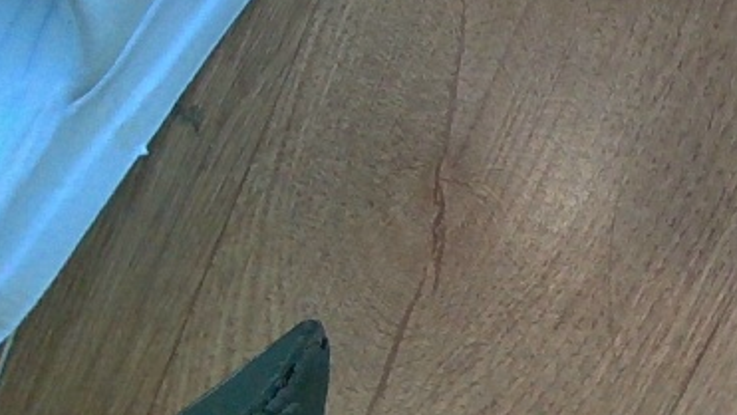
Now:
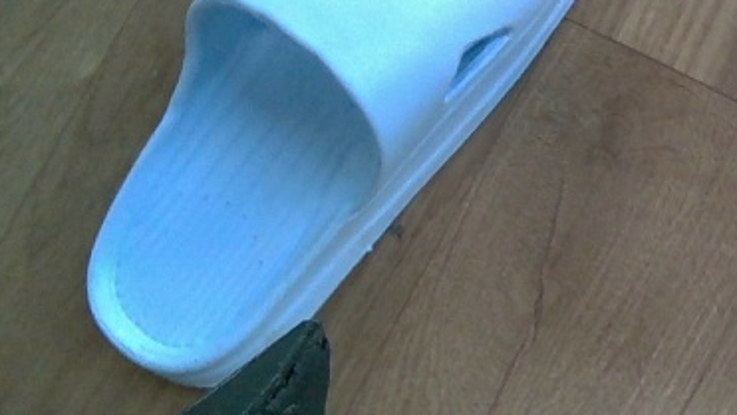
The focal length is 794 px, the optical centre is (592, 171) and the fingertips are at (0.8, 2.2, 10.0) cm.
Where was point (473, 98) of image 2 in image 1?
out of view
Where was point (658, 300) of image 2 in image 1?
[638, 212]
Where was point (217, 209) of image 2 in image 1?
out of view
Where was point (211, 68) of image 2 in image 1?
out of view
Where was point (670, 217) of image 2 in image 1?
[653, 70]
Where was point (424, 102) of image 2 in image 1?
out of view
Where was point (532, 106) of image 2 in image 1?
out of view
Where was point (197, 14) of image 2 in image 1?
out of view
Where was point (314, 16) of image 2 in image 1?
out of view
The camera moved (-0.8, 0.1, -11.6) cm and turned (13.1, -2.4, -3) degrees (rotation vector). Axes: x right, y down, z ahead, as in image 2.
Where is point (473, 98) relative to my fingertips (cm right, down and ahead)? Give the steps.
Same point in image 1: out of view, so can't triangulate
Estimated depth ≈ 27.0 cm
Right of the camera = (x - centre x) · depth / focal length = (473 - 592) · 27.0 / 794 = -4.0 cm
Down from the camera = (y - centre y) · depth / focal length = (98 - 171) · 27.0 / 794 = -2.5 cm
Offset = (right, down, depth) - fingertips = (-4.0, -2.5, 27.0) - (0.8, 2.2, 10.0) = (-4.8, -4.7, 17.0) cm
Between the fingers? no
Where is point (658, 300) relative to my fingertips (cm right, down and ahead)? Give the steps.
Same point in image 1: (638, 212)
Lens distortion: small
Without the rotation = (638, 212) rotated by (-13.1, 2.4, 3) degrees = (667, 403)
Shift in y = 403 - 300 = 103 px
Pixels from centre = 403 - 171 = 232 px
Depth = (focal length · move down - pixels from centre · move ahead) / shift = (794 · 0.1 - 232 · (-11.6)) / 103 = (79.4 - (-2691.2)) / 103 = 2770.6 / 103 = 26.9 cm
Right of the camera = (x - centre x) · depth / focal length = (658 - 592) · 26.9 / 794 = 2.2 cm
Down from the camera = (y - centre y) · depth / focal length = (300 - 171) · 26.9 / 794 = 4.4 cm
Offset = (right, down, depth) - fingertips = (2.2, 4.4, 26.9) - (0.8, 2.2, 10.0) = (1.4, 2.2, 16.9) cm
Between the fingers? no
